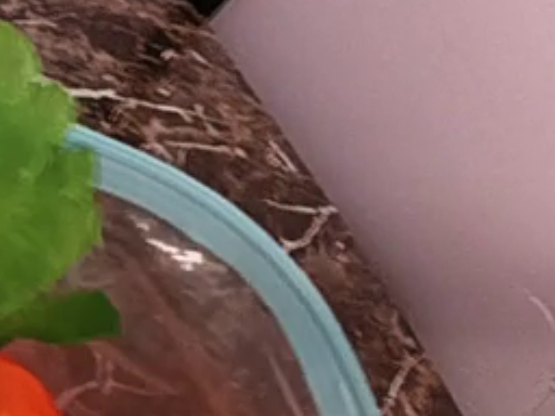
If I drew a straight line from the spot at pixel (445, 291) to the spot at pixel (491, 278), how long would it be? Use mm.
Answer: 55 mm
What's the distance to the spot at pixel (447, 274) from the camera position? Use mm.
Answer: 799 mm
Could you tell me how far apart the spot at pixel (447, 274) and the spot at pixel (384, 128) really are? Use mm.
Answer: 172 mm
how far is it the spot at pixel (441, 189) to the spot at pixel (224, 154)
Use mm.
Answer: 254 mm
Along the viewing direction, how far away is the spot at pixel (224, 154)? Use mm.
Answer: 681 mm
